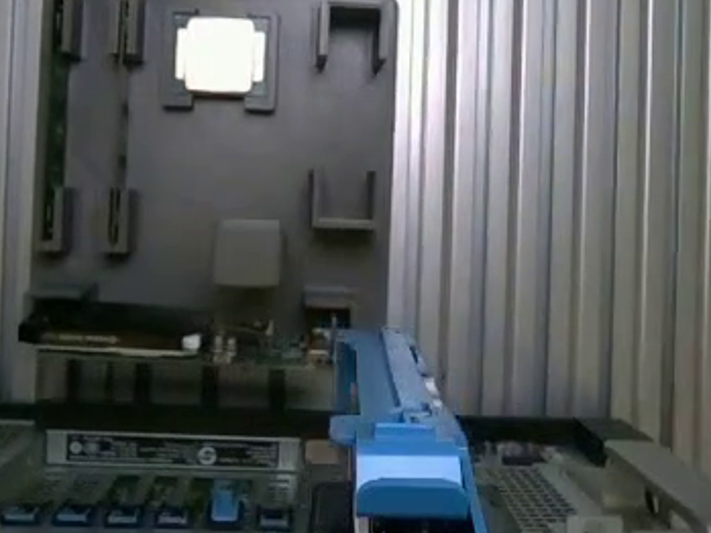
how far away is the spot at pixel column 271, row 60 from the spot at pixel column 204, row 241
Options: 11.1cm | 15.8cm
11.1cm
If I'm looking through this camera, how far away is the spot at pixel column 243, row 21?
Options: 44.3cm | 69.8cm
44.3cm
Is the spot at pixel column 204, row 241 nearer to the camera than the spot at pixel column 269, row 263, or the other way round?
Options: the spot at pixel column 269, row 263 | the spot at pixel column 204, row 241
the spot at pixel column 269, row 263
How do the spot at pixel column 542, row 497 and the spot at pixel column 310, row 245 compare, which is closer to the camera?
Options: the spot at pixel column 542, row 497 | the spot at pixel column 310, row 245
the spot at pixel column 542, row 497
